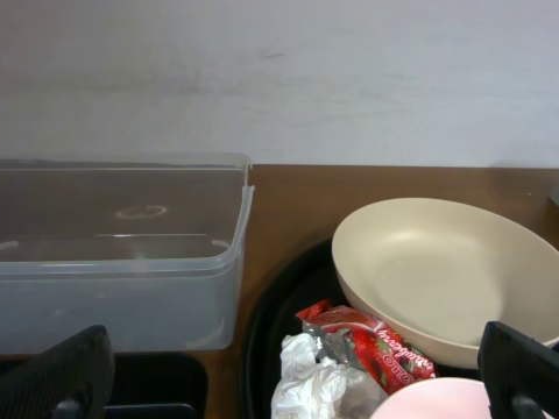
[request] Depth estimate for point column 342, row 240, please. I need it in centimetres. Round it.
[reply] It's 35 centimetres away.
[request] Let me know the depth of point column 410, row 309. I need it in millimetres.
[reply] 334 millimetres, roughly.
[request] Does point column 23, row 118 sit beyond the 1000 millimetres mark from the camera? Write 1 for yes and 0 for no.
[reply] 0
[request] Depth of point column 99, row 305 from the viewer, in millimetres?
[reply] Approximately 265 millimetres.
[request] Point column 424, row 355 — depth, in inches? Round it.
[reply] About 10 inches from the camera.
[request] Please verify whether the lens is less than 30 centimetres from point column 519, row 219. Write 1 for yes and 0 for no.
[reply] 0
